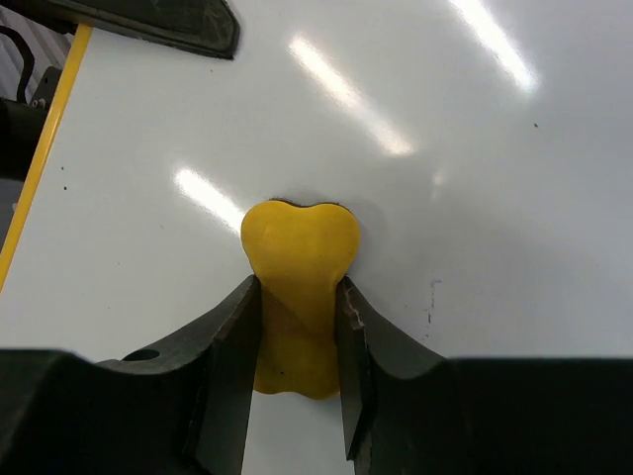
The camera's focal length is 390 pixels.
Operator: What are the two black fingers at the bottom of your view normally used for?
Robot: They are used for gripping and holding objects.
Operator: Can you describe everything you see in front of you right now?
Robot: A smooth yellow object with rounded lobes at its end and a narrower middle sits between two black gripper fingers. Beneath it is a shiny white surface with bright streaks of reflected light and a few dark specks. A yellow edge runs along the left side, and part of a black object shows at the top left.
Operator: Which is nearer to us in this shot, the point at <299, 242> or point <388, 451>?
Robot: point <388, 451>
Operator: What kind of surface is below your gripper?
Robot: It is a glossy white surface with a yellow edge.
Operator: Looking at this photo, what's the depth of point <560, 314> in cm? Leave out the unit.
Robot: 14.1
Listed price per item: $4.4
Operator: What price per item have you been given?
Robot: $4.4 per item
